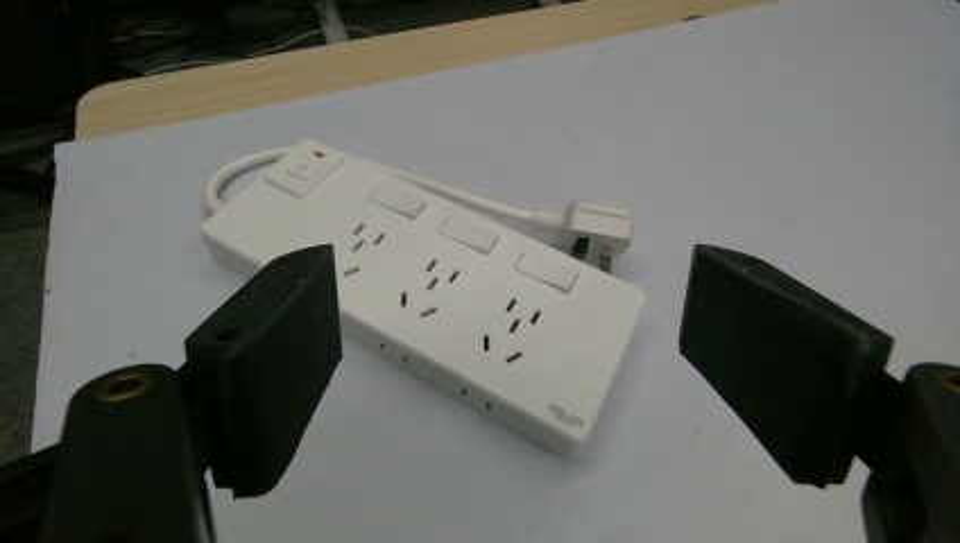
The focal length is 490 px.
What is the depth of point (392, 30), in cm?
153.0
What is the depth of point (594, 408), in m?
0.204
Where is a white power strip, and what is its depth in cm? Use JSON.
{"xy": [506, 322], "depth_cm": 22.6}
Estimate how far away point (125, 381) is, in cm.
6.8
